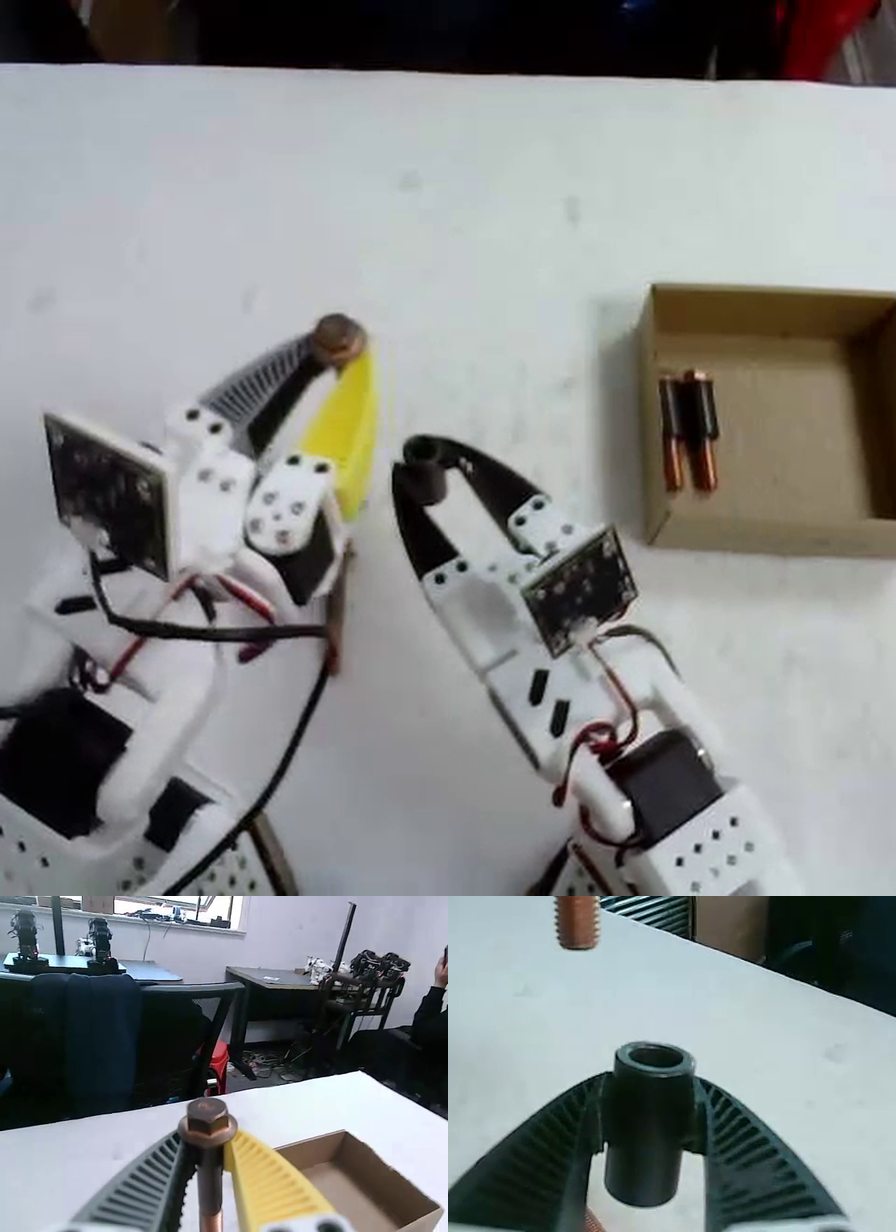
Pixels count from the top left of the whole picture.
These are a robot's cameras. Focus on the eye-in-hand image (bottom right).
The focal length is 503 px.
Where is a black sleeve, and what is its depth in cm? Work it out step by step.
Location: (647, 1133)
Edges: (650, 1042), (650, 1206)
Span in pixels = 1206 − 1042 = 164 px
True span ≈ 4.2 cm
Distance = focal length × true span / span in pixels = 503 × 4.2 / 164 = 12.9 cm
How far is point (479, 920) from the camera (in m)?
0.566
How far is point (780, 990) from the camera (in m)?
0.485
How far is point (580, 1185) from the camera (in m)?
0.101
